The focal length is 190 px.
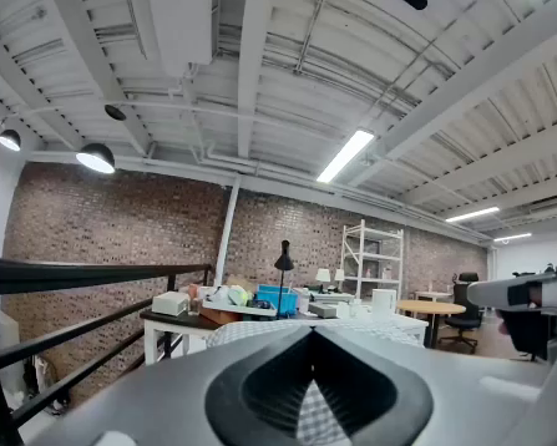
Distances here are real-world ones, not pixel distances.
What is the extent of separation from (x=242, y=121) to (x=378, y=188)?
3.055 metres

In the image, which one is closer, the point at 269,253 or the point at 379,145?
the point at 379,145

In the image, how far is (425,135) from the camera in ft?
5.301

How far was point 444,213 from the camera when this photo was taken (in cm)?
387.2

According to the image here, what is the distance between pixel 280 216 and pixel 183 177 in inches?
75.12

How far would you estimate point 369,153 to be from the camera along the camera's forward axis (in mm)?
2138

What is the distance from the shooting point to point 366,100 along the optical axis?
180.1 centimetres

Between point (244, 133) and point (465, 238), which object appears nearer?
point (244, 133)

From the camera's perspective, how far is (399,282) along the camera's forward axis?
2835 mm

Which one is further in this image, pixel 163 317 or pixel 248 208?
pixel 248 208

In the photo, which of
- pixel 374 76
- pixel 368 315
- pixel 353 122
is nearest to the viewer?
pixel 368 315

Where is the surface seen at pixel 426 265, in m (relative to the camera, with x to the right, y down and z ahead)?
(3.600, 1.034, 3.673)

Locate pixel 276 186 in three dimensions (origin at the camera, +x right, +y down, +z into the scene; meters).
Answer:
(-0.053, -0.687, 3.507)

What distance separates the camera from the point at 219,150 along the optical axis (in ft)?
10.865

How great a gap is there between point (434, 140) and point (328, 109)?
1.565 metres

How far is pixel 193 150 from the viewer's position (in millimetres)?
2805

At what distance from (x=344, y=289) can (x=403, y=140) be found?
268.2 centimetres

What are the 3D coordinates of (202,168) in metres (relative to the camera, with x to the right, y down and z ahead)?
(-1.334, -0.945, 3.207)

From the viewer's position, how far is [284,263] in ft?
3.860

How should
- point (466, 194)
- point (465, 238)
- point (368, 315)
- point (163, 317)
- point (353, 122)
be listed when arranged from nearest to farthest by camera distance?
point (163, 317), point (368, 315), point (353, 122), point (466, 194), point (465, 238)

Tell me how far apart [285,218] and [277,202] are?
34.3cm

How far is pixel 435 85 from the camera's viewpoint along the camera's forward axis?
1.307 m

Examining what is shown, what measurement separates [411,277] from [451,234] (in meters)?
2.230
